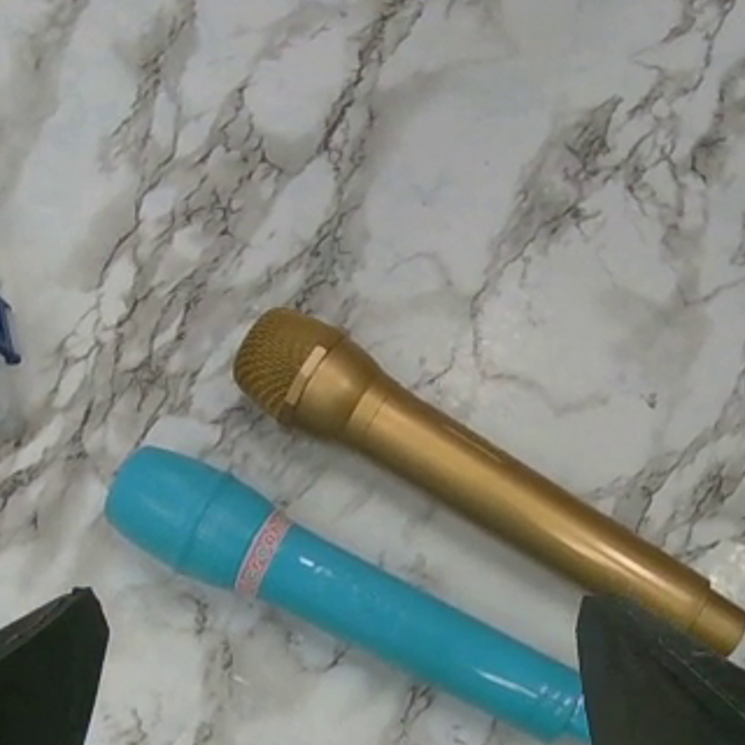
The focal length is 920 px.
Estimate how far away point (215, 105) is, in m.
0.44
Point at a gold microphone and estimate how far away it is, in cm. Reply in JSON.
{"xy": [299, 366], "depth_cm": 36.1}
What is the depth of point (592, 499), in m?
0.40
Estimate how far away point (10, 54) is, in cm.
44.2
